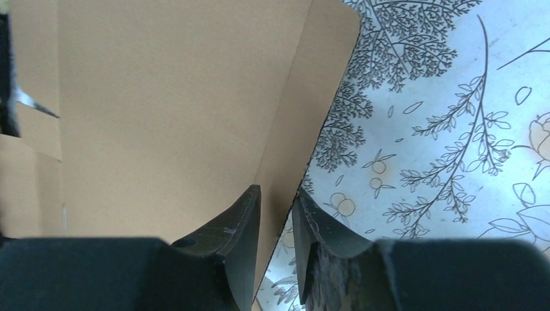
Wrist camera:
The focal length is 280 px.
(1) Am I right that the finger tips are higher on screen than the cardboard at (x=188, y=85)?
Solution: No.
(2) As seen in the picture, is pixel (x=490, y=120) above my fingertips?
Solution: Yes.
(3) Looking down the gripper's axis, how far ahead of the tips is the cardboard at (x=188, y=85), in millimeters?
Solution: 81 mm.
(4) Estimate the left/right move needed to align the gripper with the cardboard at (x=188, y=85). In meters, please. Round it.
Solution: Left 0.06 m.
